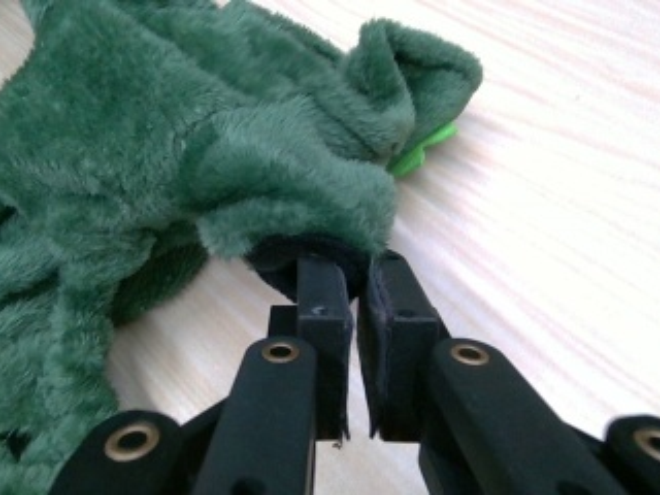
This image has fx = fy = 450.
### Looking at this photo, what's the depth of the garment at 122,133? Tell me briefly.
129 mm.

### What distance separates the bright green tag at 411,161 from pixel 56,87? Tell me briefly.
Best guess: 137 mm.

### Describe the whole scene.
A fluffy dark green fabric item, which looks like a garment, lies crumpled on a pale surface with a wood-grain pattern. A small bright green piece sticks out from under one edge of it. A black two-fingered gripper reaches in from the bottom, with its tips at a black part by the fabric's edge.

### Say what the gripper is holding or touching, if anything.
A black part at the green fabric's edge

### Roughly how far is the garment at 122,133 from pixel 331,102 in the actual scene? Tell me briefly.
approx 66 mm

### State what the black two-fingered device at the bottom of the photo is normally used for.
Grasping and moving objects

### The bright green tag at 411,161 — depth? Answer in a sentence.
The depth is 199 mm.

